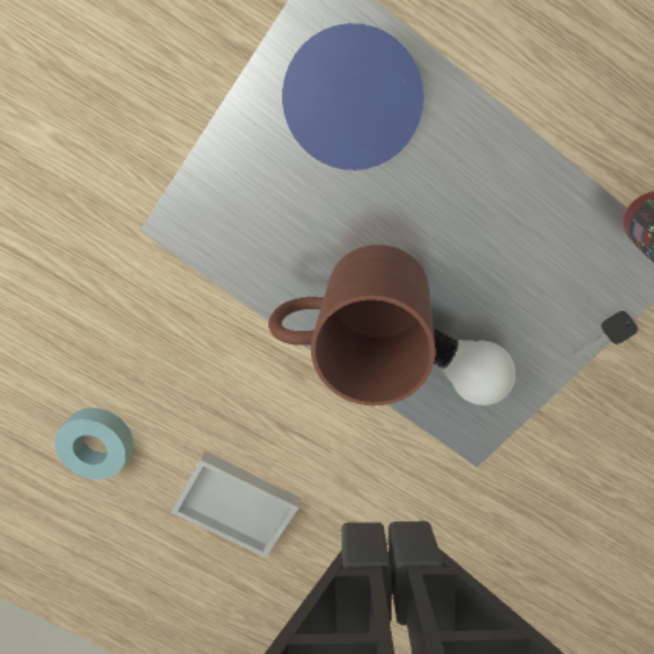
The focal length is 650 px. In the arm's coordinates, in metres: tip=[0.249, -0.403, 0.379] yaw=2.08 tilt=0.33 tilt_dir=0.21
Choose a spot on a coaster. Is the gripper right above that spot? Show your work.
Coaster: pixel (352, 96)
Spot straight below the gripper: (399, 172)
Offset right in the image ≈ -0.035 m
Offset up in the image ≈ 0.055 m
Image right, in the arm's axes = (cos(yaw), sin(yaw)) = (cos(2.08), sin(2.08)) = (-0.487, 0.873)
Image up, in the arm's axes = (-sin(yaw), cos(yaw)) = (-0.873, -0.487)
Move = offset right * image right + offset up * image up = -0.035 * (-0.487, 0.873) + 0.055 * (-0.873, -0.487) = (-0.031, -0.057) m
New position = tip + move = (0.249, -0.403) + (-0.031, -0.057) = (0.218, -0.460) m
Length of the move = sqrt((-0.031)^2 + (-0.057)^2) = 0.065 m
Lined up (within 0.02 m)? 0.065 >= 0.02, so no
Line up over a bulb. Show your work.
Bulb: pixel (474, 368)
Spot straight below the gripper: (399, 172)
Offset right in the image ≈ 0.061 m
Offset up in the image ≈ -0.138 m
Image right, in the arm's axes = (cos(yaw), sin(yaw)) = (cos(2.08), sin(2.08)) = (-0.487, 0.873)
Image up, in the arm's axes = (-sin(yaw), cos(yaw)) = (-0.873, -0.487)
Move = offset right * image right + offset up * image up = 0.061 * (-0.487, 0.873) + (-0.138) * (-0.873, -0.487) = (0.091, 0.120) m
New position = tip + move = (0.249, -0.403) + (0.091, 0.120) = (0.340, -0.283) m
Length of the move = sqrt(0.091^2 + 0.120^2) = 0.151 m
Lined up to begin with (within 0.02 m)? 0.151 >= 0.02, so no
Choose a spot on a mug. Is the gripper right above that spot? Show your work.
Mug: pixel (368, 333)
Spot straight below the gripper: (399, 172)
Offset right in the image ≈ -0.022 m
Offset up in the image ≈ -0.131 m
Image right, in the arm's axes = (cos(yaw), sin(yaw)) = (cos(2.08), sin(2.08)) = (-0.487, 0.873)
Image up, in the arm's axes = (-sin(yaw), cos(yaw)) = (-0.873, -0.487)
Move = offset right * image right + offset up * image up = -0.022 * (-0.487, 0.873) + (-0.131) * (-0.873, -0.487) = (0.125, 0.045) m
New position = tip + move = (0.249, -0.403) + (0.125, 0.045) = (0.374, -0.358) m
Length of the move = sqrt(0.125^2 + 0.045^2) = 0.133 m
Lined up (within 0.02 m)? 0.133 >= 0.02, so no
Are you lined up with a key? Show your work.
Key: pixel (612, 331)
Spot straight below the gripper: (399, 172)
Offset right in the image ≈ 0.171 m
Offset up in the image ≈ -0.123 m
Image right, in the arm's axes = (cos(yaw), sin(yaw)) = (cos(2.08), sin(2.08)) = (-0.487, 0.873)
Image up, in the arm's axes = (-sin(yaw), cos(yaw)) = (-0.873, -0.487)
Move = offset right * image right + offset up * image up = 0.171 * (-0.487, 0.873) + (-0.123) * (-0.873, -0.487) = (0.024, 0.209) m
New position = tip + move = (0.249, -0.403) + (0.024, 0.209) = (0.273, -0.194) m
Length of the move = sqrt(0.024^2 + 0.209^2) = 0.210 m
Lined up (within 0.02 m)? 0.210 >= 0.02, so no
